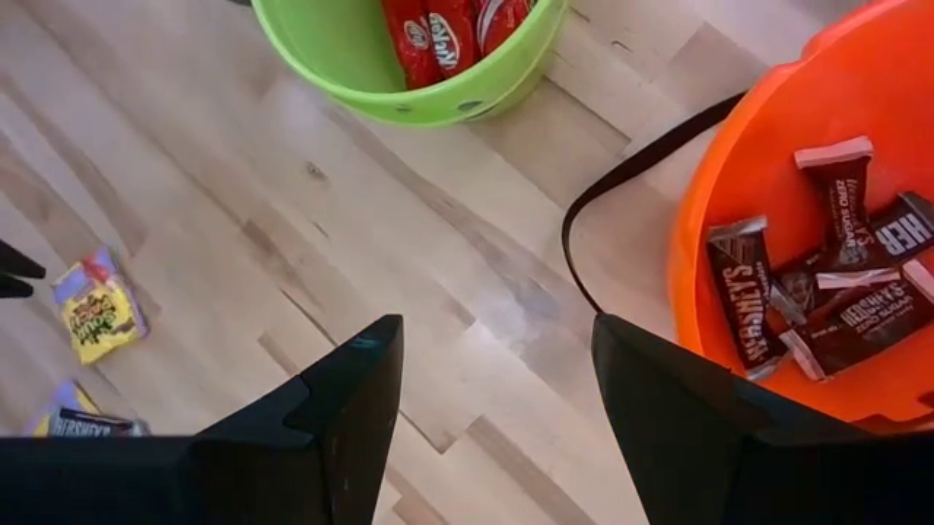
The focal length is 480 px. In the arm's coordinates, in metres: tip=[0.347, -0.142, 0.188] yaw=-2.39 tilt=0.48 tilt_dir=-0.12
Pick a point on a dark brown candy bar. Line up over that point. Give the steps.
Dark brown candy bar: at (854, 264)
Where the gripper would land: (581, 290)
Error right in the image ≈ 0.133 m
Error up in the image ≈ 0.017 m
Image right, in the arm's axes = (cos(yaw), sin(yaw)) = (cos(-2.39), sin(-2.39)) = (-0.731, -0.683)
Image up, in the arm's axes = (-sin(yaw), cos(yaw)) = (0.683, -0.731)
Move = error right × image right + error up × image up = 0.133 × (-0.731, -0.683) + 0.017 × (0.683, -0.731) = (-0.086, -0.103) m
Target = tip + move = (0.347, -0.142) + (-0.086, -0.103) = (0.261, -0.245) m
Length of the move = √((-0.086)² + (-0.103)²) = 0.134 m
Already lined up (within 0.02 m)? 0.134 ≥ 0.02, so no
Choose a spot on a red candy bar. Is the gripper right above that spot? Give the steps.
Red candy bar: at (423, 64)
Where the gripper would land: (581, 290)
Error right in the image ≈ -0.089 m
Error up in the image ≈ 0.136 m
Image right, in the arm's axes = (cos(yaw), sin(yaw)) = (cos(-2.39), sin(-2.39)) = (-0.731, -0.683)
Image up, in the arm's axes = (-sin(yaw), cos(yaw)) = (0.683, -0.731)
Move = error right × image right + error up × image up = -0.089 × (-0.731, -0.683) + 0.136 × (0.683, -0.731) = (0.158, -0.039) m
Target = tip + move = (0.347, -0.142) + (0.158, -0.039) = (0.505, -0.181) m
Length of the move = √(0.158² + (-0.039)²) = 0.163 m
Lined up (within 0.02 m)? 0.163 ≥ 0.02, so no
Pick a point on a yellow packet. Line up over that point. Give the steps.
Yellow packet: at (102, 315)
Where the gripper would land: (581, 290)
Error right in the image ≈ -0.385 m
Error up in the image ≈ -0.028 m
Image right, in the arm's axes = (cos(yaw), sin(yaw)) = (cos(-2.39), sin(-2.39)) = (-0.731, -0.683)
Image up, in the arm's axes = (-sin(yaw), cos(yaw)) = (0.683, -0.731)
Move = error right × image right + error up × image up = -0.385 × (-0.731, -0.683) + (-0.028) × (0.683, -0.731) = (0.262, 0.283) m
Target = tip + move = (0.347, -0.142) + (0.262, 0.283) = (0.609, 0.141) m
Length of the move = √(0.262² + 0.283²) = 0.386 m
Already lined up (within 0.02 m)? 0.386 ≥ 0.02, so no
